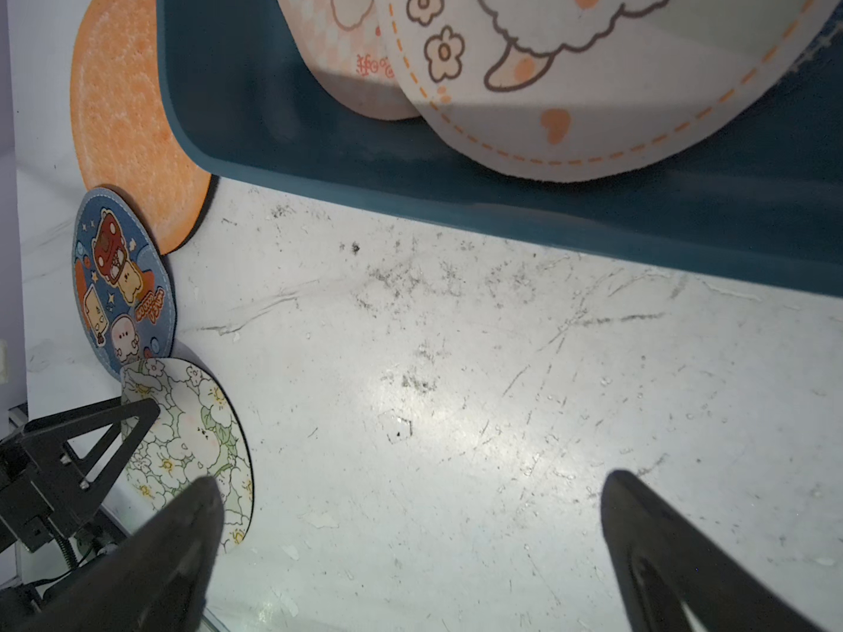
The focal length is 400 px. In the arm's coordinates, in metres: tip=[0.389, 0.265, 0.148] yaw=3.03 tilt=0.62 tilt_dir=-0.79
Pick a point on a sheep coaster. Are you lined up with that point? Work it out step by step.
Sheep coaster: at (585, 76)
Spot straight below the gripper: (532, 355)
Error right in the image ≈ 0.023 m
Error up in the image ≈ 0.119 m
Image right, in the arm's axes = (cos(yaw), sin(yaw)) = (cos(3.03), sin(3.03)) = (-0.994, 0.111)
Image up, in the arm's axes = (-sin(yaw), cos(yaw)) = (-0.111, -0.994)
Move = error right * image right + error up * image up = 0.023 * (-0.994, 0.111) + 0.119 * (-0.111, -0.994) = (-0.036, -0.116) m
Goal = tip + move = (0.389, 0.265) + (-0.036, -0.116) = (0.353, 0.149) m
Length of the move = sqrt((-0.036)^2 + (-0.116)^2) = 0.121 m
Lined up (within 0.02 m)? 0.121 >= 0.02, so no
